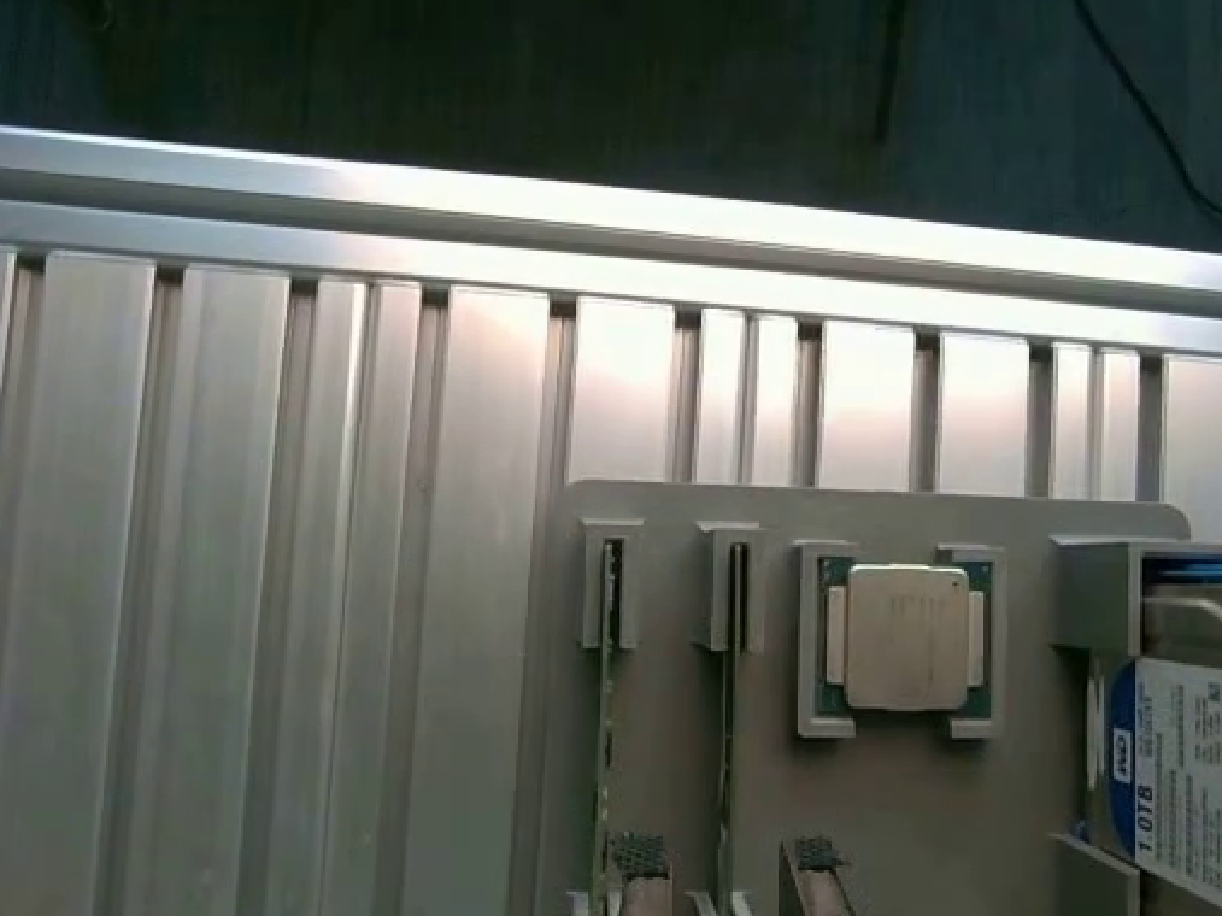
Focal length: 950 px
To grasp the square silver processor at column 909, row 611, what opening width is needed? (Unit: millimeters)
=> 37 mm.
